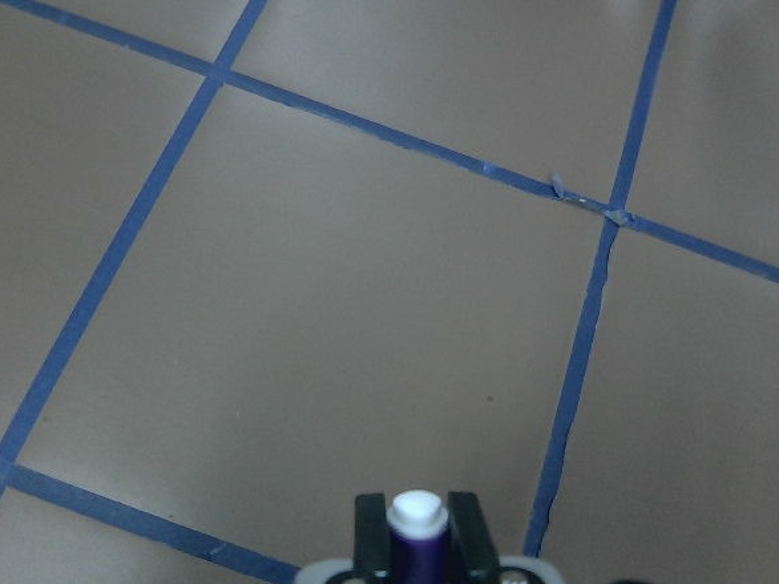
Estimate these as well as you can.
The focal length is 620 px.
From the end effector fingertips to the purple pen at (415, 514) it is 2.1 centimetres.
